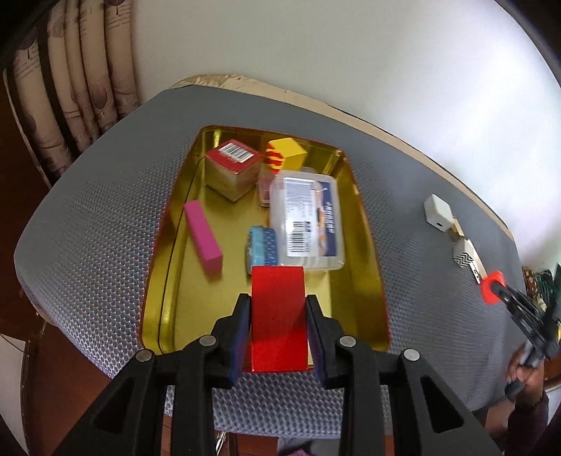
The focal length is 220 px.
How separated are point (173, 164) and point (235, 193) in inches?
4.19

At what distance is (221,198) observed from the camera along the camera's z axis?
0.227 meters

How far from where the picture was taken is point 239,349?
8.0 cm

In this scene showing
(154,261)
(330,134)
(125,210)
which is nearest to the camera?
(154,261)

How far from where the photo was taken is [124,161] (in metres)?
0.230

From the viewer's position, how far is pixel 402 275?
9.20 inches

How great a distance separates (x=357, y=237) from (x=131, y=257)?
222 mm

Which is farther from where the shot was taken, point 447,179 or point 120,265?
point 447,179

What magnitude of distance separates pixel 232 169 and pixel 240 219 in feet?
0.174

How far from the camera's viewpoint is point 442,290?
237 mm

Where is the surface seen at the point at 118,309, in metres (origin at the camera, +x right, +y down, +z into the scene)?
(-0.144, 0.062, 0.149)

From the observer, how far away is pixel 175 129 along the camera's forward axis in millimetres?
280

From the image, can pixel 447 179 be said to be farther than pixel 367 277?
Yes

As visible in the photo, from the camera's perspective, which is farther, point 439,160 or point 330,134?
point 439,160

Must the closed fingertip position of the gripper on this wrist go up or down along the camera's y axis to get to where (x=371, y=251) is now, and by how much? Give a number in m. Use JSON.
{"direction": "up", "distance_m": 0.026}

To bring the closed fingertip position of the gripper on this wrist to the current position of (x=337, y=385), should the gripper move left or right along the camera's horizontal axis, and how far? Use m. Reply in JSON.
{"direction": "right", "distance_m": 0.023}

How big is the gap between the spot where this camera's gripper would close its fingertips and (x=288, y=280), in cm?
2.0

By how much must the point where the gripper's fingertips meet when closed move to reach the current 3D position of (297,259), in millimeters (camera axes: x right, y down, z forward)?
(17, -20, 43)

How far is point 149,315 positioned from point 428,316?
0.975 ft

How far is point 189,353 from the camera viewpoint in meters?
0.068

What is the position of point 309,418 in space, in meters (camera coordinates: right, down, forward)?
(0.028, 0.156, 0.141)

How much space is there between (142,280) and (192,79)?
0.482m

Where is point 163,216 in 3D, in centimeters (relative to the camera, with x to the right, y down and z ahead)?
(-8.7, -1.9, 14.9)

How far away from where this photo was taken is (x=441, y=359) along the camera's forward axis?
18.6 centimetres

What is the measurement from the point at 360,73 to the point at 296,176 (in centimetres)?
38.4

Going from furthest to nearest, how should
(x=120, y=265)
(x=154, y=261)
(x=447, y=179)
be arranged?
(x=447, y=179)
(x=120, y=265)
(x=154, y=261)

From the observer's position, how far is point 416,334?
0.198 m
